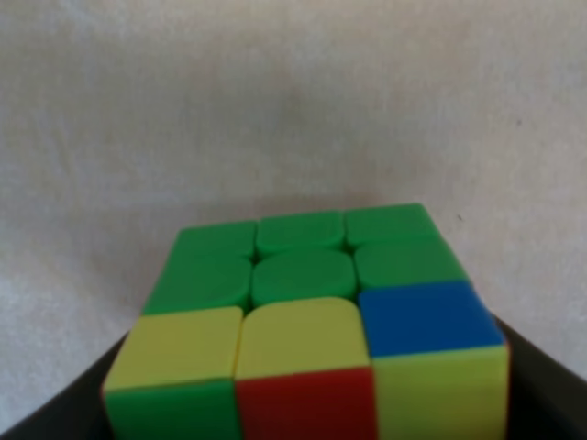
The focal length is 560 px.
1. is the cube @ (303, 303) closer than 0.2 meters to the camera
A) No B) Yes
B
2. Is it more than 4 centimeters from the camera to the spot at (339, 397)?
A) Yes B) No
A
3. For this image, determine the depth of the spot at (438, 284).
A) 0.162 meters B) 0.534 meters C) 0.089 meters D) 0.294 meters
C
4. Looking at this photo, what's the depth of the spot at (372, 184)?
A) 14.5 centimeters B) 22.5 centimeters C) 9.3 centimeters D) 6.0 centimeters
A
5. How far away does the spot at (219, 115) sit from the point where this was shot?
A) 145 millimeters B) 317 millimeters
A
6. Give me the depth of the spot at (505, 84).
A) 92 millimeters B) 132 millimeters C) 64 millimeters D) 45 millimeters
B
